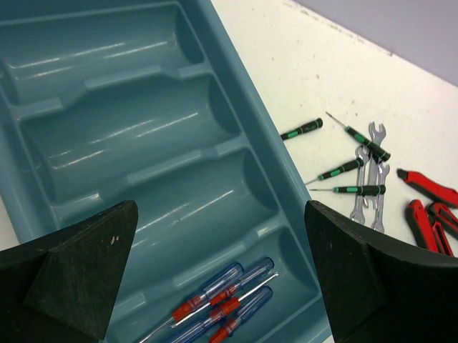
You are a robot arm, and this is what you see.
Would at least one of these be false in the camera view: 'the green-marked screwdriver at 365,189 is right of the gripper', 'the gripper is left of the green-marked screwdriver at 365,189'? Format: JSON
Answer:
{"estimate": "no"}
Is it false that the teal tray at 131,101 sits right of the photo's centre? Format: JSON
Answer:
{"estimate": "yes"}
